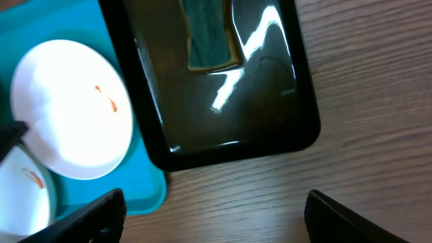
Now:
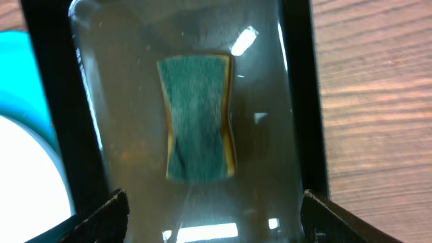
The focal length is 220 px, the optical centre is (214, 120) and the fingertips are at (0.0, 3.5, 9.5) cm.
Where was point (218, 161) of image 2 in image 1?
[222, 48]
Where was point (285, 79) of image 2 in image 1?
out of view
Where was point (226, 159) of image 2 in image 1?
[229, 48]
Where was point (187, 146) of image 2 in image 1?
[199, 39]
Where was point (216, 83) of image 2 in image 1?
out of view
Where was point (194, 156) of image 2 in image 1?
[204, 45]
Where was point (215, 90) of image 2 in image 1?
out of view
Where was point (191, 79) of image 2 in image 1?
out of view
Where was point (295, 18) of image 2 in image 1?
out of view
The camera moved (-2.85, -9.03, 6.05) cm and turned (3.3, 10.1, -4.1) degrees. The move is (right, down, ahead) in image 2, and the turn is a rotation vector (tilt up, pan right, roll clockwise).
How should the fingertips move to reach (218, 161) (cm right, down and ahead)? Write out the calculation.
Match in image 1: (222, 48)
Lens distortion: small
With the camera's turn undone = (222, 48) rotated by (-3.3, -10.1, 4.1) degrees = (188, 61)
Parallax in y = 61 - 161 = -100 px
Pixels from centre = 61 - 120 = -59 px
Depth = (focal length × move down - pixels from centre × move ahead) / parallax = (220 × (-9.03) - (-59) × 6.05) / (-100) = (-1986.6 - (-356.95)) / (-100) = -1629.65 / (-100) = 16.3 cm
Right of the camera = (x - centre x) × depth / focal length = (218 - 214) × 16.3 / 220 = 0.3 cm
Down from the camera = (y - centre y) × depth / focal length = (161 - 120) × 16.3 / 220 = 3.0 cm
From the fingertips = (right, down, depth) - fingertips = (0.3, 3.0, 16.3) - (0.0, 3.5, 9.5) = (0.3, -0.5, 6.8) cm
Is that point where the fingertips would close? no
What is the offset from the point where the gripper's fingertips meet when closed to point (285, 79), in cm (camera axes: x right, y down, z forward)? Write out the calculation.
Match in image 1: out of view, so can't triangulate
Depth by eye ≈ 17.7 cm
Right of the camera = (x - centre x) × depth / focal length = (285 - 214) × 17.7 / 220 = 5.7 cm
Down from the camera = (y - centre y) × depth / focal length = (79 - 120) × 17.7 / 220 = -3.3 cm
From the fingertips = (right, down, depth) - fingertips = (5.7, -3.3, 17.7) - (0.0, 3.5, 9.5) = (5.7, -6.8, 8.2) cm
Is that point where the fingertips would close? no
